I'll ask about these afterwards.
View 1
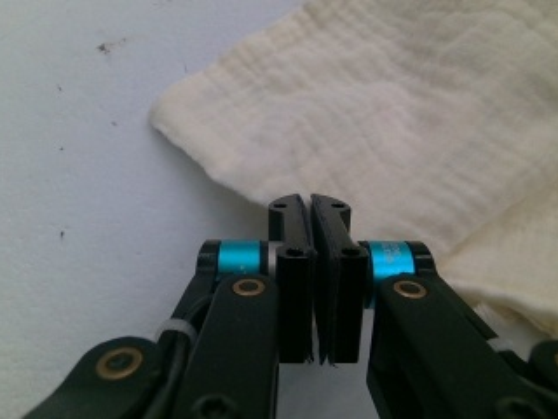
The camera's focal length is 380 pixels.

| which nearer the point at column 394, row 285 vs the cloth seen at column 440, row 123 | the point at column 394, row 285 |
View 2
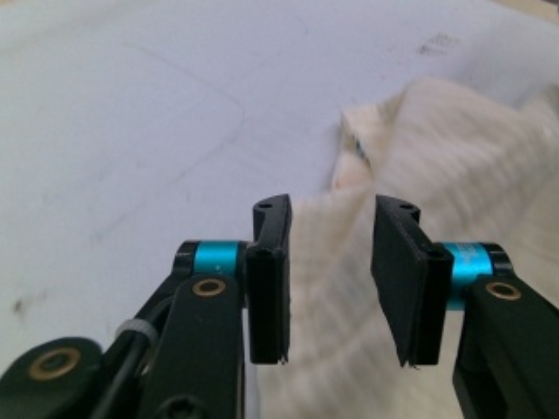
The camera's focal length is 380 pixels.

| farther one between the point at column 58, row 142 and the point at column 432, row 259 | the point at column 58, row 142 |
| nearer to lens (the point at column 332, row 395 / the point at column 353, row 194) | the point at column 332, row 395 |
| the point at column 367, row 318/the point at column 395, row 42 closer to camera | the point at column 367, row 318 |
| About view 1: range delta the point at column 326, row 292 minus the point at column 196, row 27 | -0.094m |
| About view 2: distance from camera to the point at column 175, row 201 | 0.202m |
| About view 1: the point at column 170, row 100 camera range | 0.151m |
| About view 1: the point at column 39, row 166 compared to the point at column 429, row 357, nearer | the point at column 429, row 357 |
